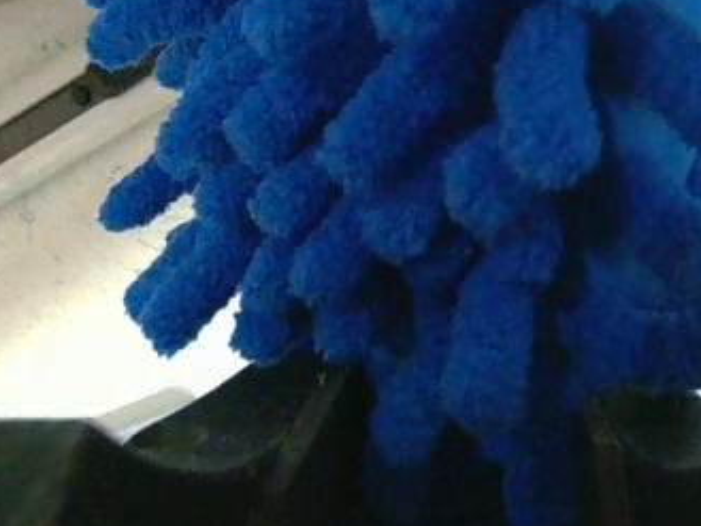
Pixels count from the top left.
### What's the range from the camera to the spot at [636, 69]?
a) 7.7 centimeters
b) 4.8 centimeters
a

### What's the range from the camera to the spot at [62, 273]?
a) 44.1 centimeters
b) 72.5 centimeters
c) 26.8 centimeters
c

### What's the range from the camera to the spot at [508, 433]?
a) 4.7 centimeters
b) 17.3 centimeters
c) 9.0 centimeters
c

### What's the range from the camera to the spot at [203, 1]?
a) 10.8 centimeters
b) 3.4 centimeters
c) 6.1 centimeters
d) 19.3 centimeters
a

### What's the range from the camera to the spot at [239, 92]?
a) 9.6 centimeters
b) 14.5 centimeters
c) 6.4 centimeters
a

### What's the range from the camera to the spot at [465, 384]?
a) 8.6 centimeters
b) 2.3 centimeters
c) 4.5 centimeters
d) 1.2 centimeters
a

